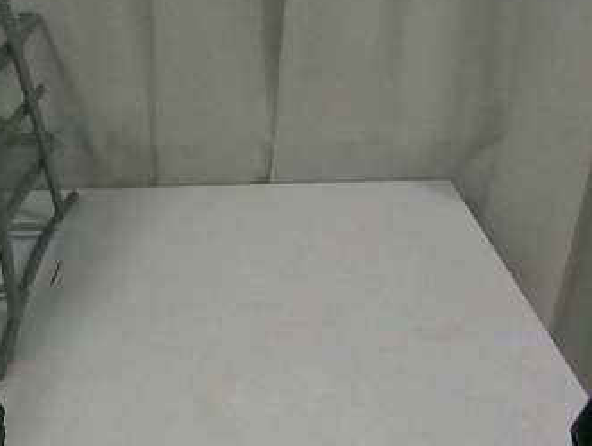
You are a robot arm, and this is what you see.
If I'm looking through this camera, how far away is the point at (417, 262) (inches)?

24.6 in.

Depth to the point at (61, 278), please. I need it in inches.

22.5 in.

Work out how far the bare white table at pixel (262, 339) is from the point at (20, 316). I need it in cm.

18.0 cm.

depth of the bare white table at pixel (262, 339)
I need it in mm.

522 mm.

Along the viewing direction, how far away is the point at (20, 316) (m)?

0.507 m.

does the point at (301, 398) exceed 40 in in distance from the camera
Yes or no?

No.

